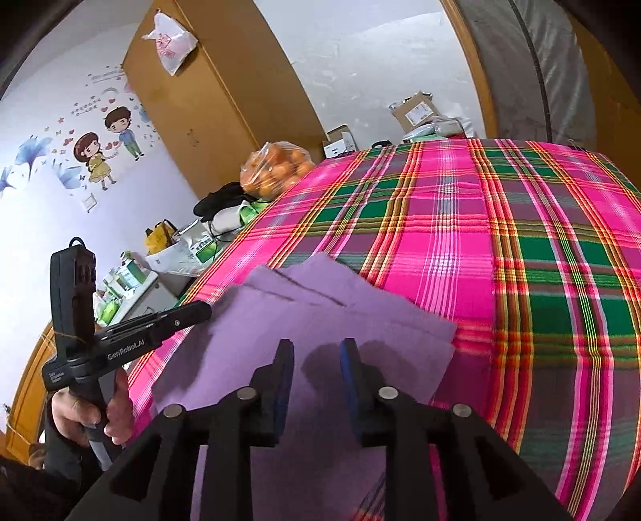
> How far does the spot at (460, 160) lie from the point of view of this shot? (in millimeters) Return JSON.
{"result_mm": 334}
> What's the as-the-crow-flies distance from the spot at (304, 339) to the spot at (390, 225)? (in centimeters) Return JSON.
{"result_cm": 18.4}
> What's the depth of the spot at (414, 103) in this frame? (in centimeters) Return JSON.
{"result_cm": 86.4}
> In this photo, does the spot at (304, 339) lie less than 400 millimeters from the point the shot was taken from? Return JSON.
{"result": true}
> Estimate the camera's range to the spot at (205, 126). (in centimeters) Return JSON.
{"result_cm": 98.9}
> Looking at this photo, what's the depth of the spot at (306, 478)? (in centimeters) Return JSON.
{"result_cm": 9.1}
